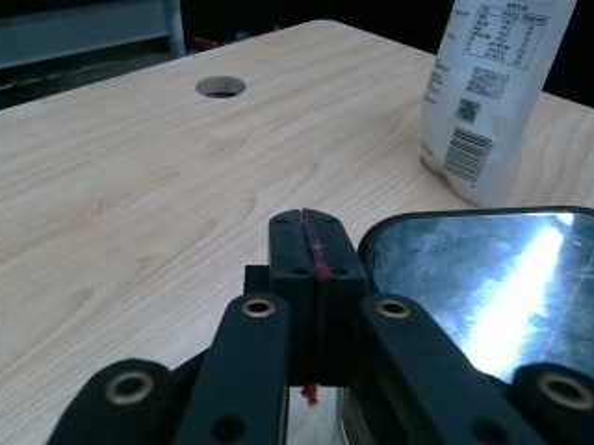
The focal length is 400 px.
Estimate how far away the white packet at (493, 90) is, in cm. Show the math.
True size: about 6.4 cm
Edge pixels: (435, 68), (534, 106)
Apparent size = sqrt((534 - 435)^2 + (106 - 68)^2) = 106 px
Distance = focal length * true size / apparent size = 400 * 6.4 / 106 = 24.2 cm
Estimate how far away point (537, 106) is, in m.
0.388
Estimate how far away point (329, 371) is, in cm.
8.1
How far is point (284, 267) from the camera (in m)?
0.082
